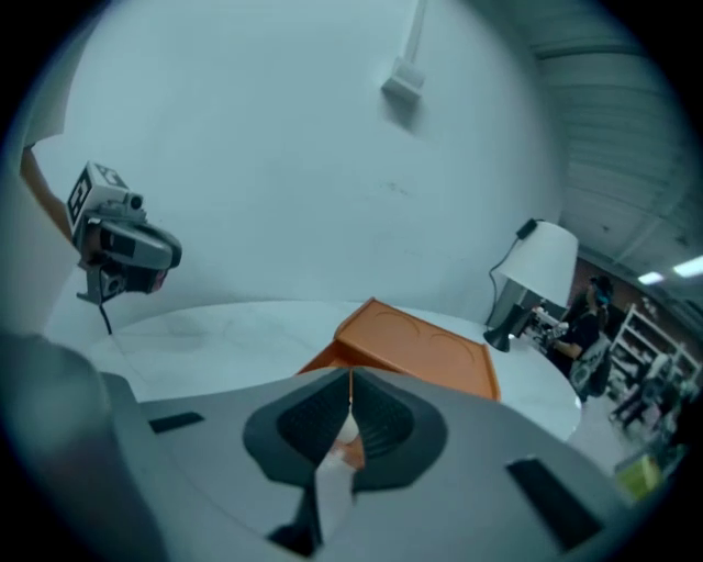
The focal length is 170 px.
**Question:** what depth is pixel (374, 235) at
In centimeters, please. Return JSON.
**Answer:** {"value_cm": 40.4}

**Question:** Pick the nearer of pixel (288, 175) and the orange box @ (423, 353). Return JSON.
**Answer:** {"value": "orange box @ (423, 353)"}

**Question:** distance camera pixel (258, 218)
In centimeters, please. Return JSON.
**Answer:** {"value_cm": 30.2}

**Question:** So how far away from us is pixel (500, 267) in this picture (centimeters)? Return JSON.
**Answer:** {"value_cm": 35.9}

**Question:** Who's closer to the camera, pixel (471, 390) or pixel (333, 139)? Return JSON.
**Answer:** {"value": "pixel (471, 390)"}

**Question:** Pixel (327, 374) is how far from the camera (centimeters)? Return JSON.
**Answer:** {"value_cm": 9.7}

